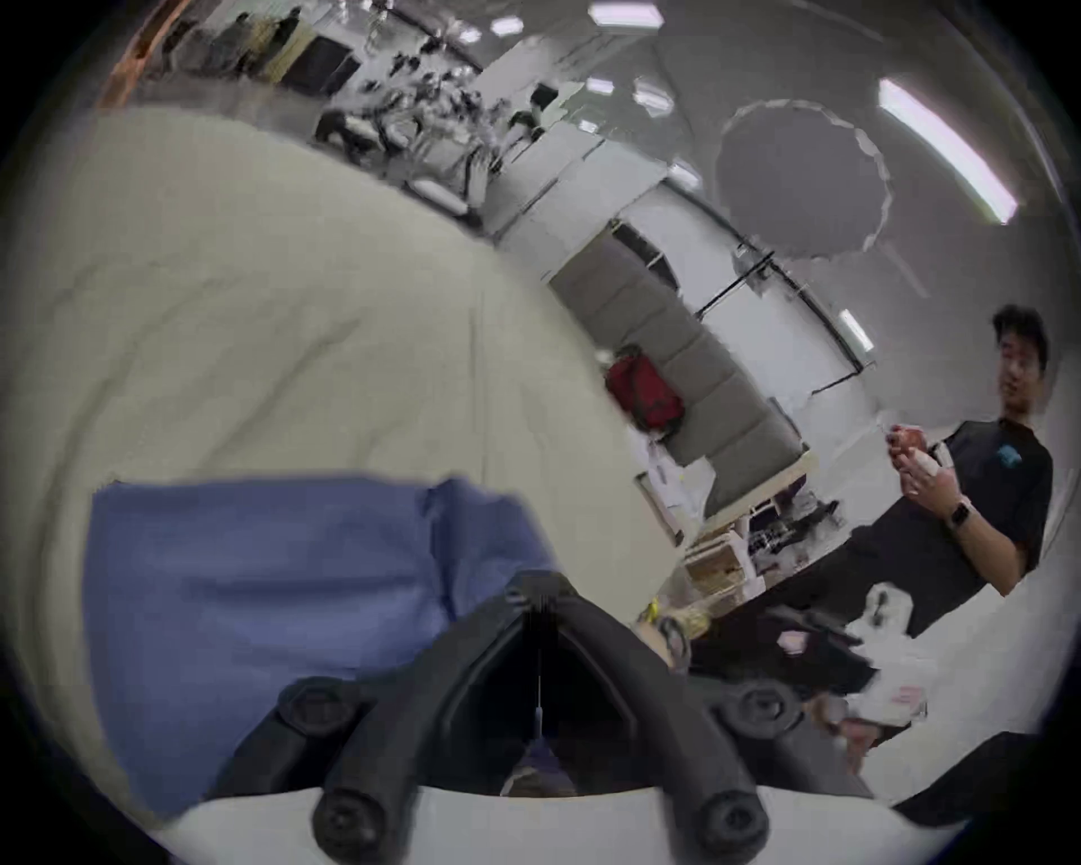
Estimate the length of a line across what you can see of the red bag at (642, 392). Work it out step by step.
Real span ≈ 27.2 cm
Opposite edges: (616, 359), (674, 432)
Span in the image = √((674 − 616)² + (432 − 359)²) = 93 px
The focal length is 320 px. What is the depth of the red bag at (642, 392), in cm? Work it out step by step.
Depth = focal length × real span / span in the image = 320 × 27.2 / 93 = 93.6 cm
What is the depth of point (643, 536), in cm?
46.3
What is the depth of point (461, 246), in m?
0.721
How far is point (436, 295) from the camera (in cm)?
43.9
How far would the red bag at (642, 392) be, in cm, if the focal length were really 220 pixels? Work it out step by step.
Depth = focal length × real span / span in the image = 220 × 27.2 / 93 = 64.3 cm
